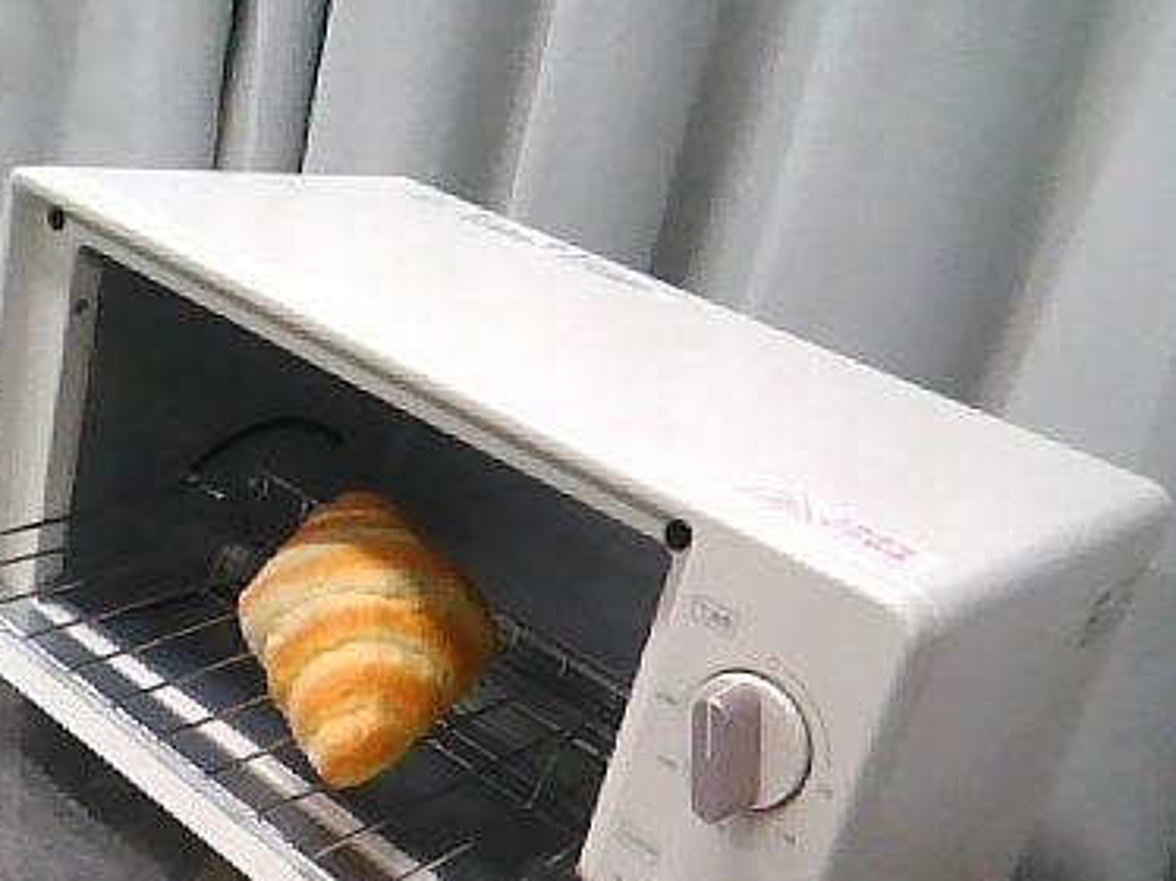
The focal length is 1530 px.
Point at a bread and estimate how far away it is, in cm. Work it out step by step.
Position in the image: (369, 634)
Opposite edges: (283, 708), (437, 555)
Size in pixels = √((437 − 283)² + (708 − 555)²) = 217 px
Actual size ≈ 7.3 cm
Depth = focal length × actual size / size in pixels = 1530 × 7.3 / 217 = 51.5 cm
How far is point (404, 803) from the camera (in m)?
0.555
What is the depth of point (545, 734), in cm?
62.9
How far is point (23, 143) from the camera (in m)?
1.036
